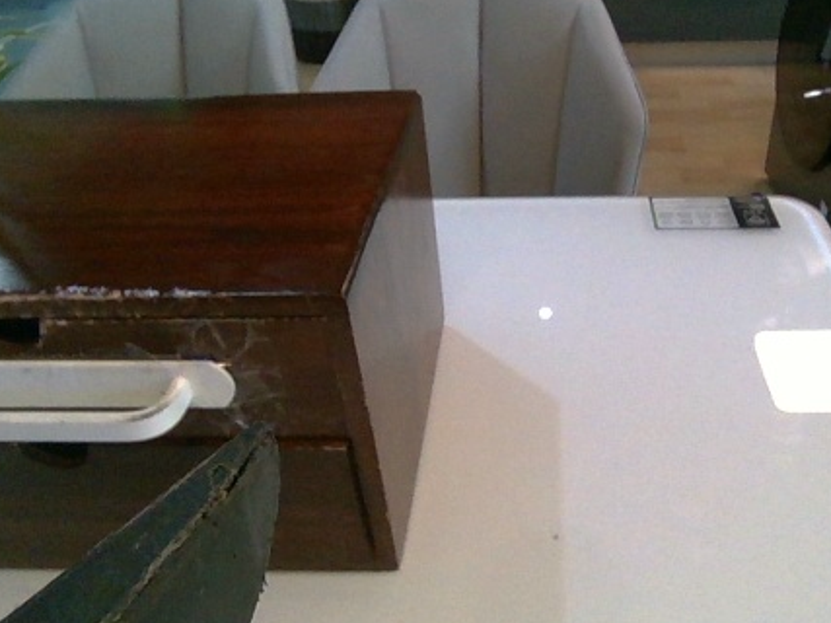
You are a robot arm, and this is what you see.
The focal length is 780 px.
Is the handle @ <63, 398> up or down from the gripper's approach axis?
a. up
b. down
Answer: b. down
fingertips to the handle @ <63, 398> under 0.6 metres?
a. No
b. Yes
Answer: b. Yes
